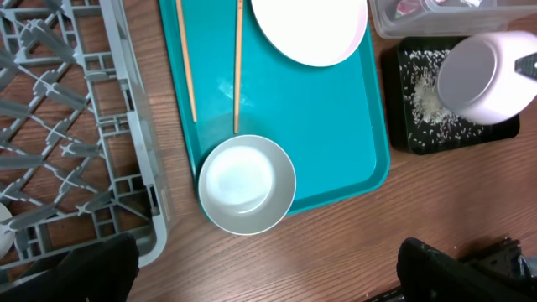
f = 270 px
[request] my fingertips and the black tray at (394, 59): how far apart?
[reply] About 422 mm.
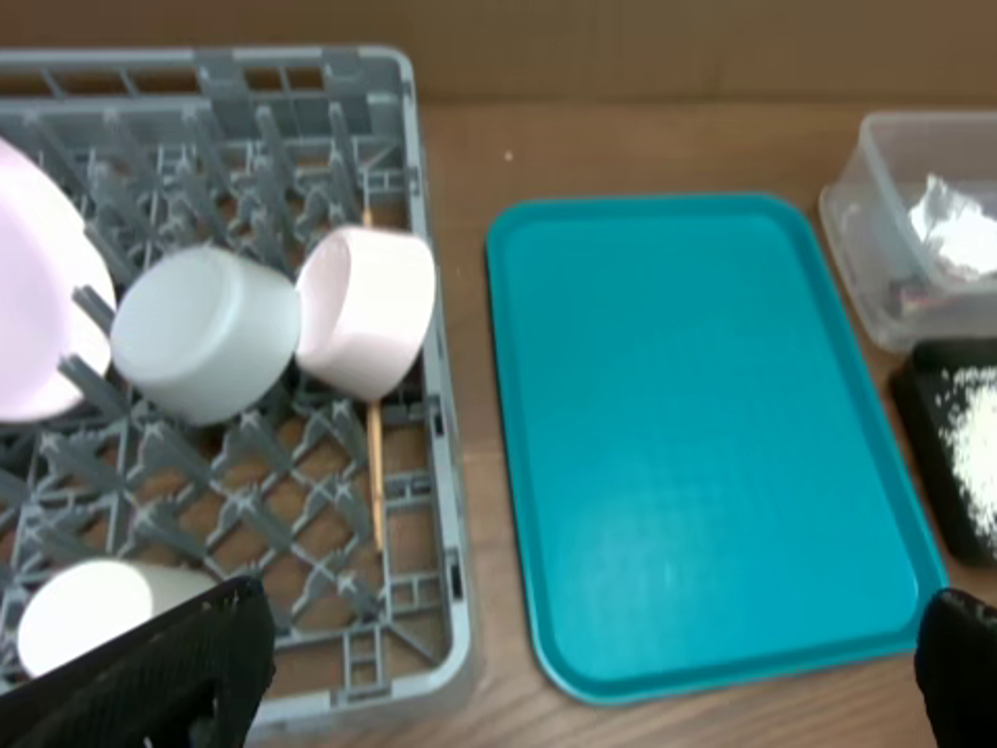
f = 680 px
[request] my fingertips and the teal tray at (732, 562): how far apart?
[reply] About 414 mm.
